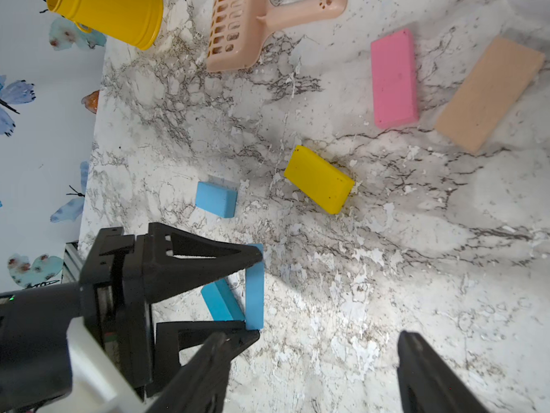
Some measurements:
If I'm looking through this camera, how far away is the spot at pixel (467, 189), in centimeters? 17.2cm or so.
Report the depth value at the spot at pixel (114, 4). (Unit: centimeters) Around 40.1cm.
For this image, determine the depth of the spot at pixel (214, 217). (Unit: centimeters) 35.1cm.
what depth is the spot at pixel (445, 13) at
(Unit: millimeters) The camera is 179mm from the spot at pixel (445, 13).
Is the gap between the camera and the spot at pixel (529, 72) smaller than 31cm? Yes.
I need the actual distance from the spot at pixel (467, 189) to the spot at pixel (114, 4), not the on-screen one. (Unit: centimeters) 48.6cm or so.
